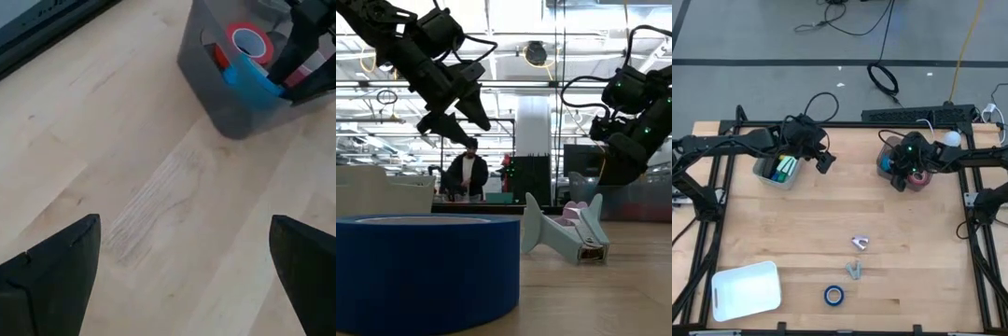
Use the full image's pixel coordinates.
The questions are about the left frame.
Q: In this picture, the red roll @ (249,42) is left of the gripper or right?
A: right
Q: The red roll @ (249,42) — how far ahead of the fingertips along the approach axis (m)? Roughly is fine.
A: 0.27
